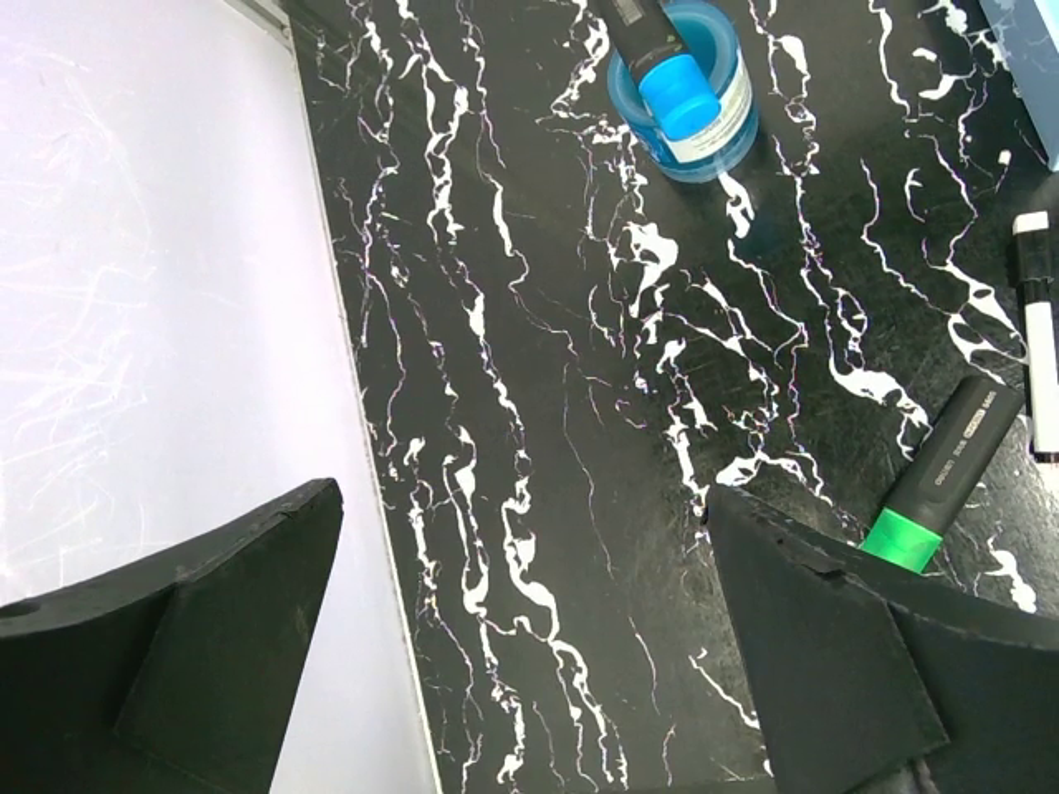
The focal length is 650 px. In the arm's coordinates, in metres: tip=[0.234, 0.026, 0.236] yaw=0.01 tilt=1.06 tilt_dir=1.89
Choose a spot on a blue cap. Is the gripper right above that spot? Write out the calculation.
Blue cap: at (679, 95)
Going straight down, the gripper lands at: (728, 481)
Offset right in the picture ≈ 0.004 m
Offset up in the picture ≈ 0.167 m
Picture right, in the arm's axes = (cos(yaw), sin(yaw)) = (cos(0.01), sin(0.01)) = (1.000, 0.010)
Picture up, in the arm's axes = (-sin(yaw), cos(yaw)) = (-0.010, 1.000)
Move = offset right × picture right + offset up × picture up = 0.004 × (1.000, 0.010) + 0.167 × (-0.010, 1.000) = (0.002, 0.167) m
New position = tip + move = (0.234, 0.026) + (0.002, 0.167) = (0.236, 0.193) m
Length of the move = √(0.002² + 0.167²) = 0.167 m
Lined up (within 0.02 m)? 0.167 ≥ 0.02, so no
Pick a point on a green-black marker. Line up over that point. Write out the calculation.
Green-black marker: at (920, 508)
Going straight down, the gripper lands at: (728, 481)
Offset right in the picture ≈ 0.089 m
Offset up in the picture ≈ -0.011 m
Picture right, in the arm's axes = (cos(yaw), sin(yaw)) = (cos(0.01), sin(0.01)) = (1.000, 0.010)
Picture up, in the arm's axes = (-sin(yaw), cos(yaw)) = (-0.010, 1.000)
Move = offset right × picture right + offset up × picture up = 0.089 × (1.000, 0.010) + (-0.011) × (-0.010, 1.000) = (0.089, -0.010) m
New position = tip + move = (0.234, 0.026) + (0.089, -0.010) = (0.323, 0.016) m
Length of the move = √(0.089² + (-0.010)²) = 0.090 m
Already lined up (within 0.02 m)? 0.090 ≥ 0.02, so no
